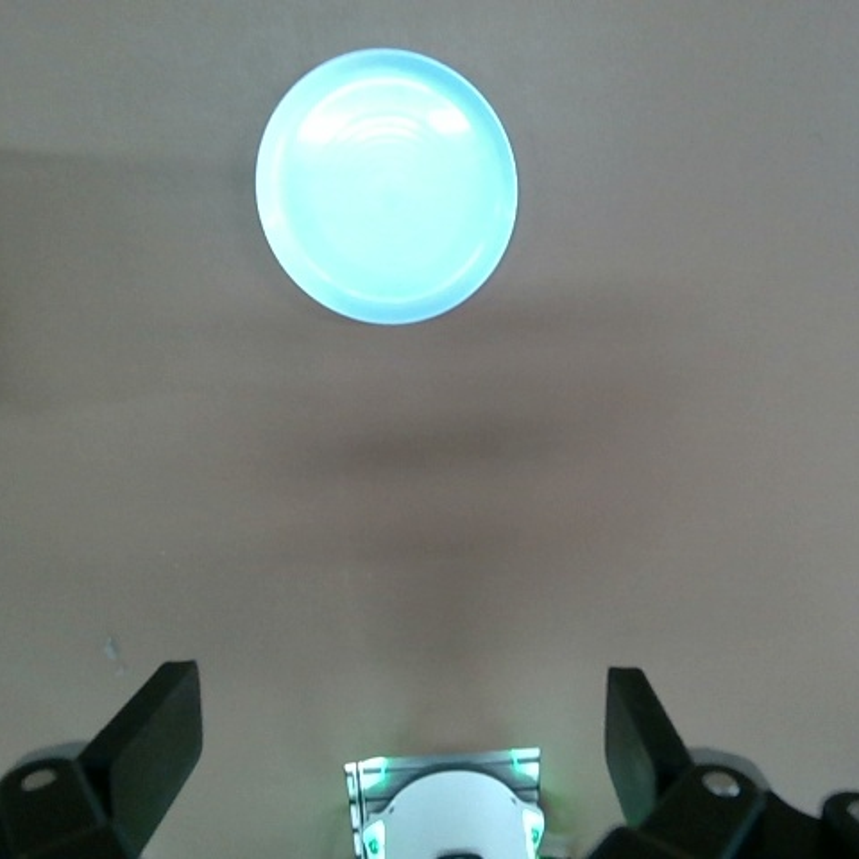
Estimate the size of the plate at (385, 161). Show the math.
Physical size ~ 18.7 cm
Edges: (386, 49), (386, 323)
Size in the image = 323 - 49 = 274 px
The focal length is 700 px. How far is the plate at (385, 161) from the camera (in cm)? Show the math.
Distance from the camera = focal length * physical size / size in the image = 700 * 18.7 / 274 = 47.8 cm
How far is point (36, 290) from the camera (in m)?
0.515
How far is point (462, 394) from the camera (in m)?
0.563
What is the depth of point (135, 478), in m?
0.572
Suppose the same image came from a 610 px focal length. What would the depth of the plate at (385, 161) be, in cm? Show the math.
Distance from the camera = focal length * physical size / size in the image = 610 * 18.7 / 274 = 41.6 cm
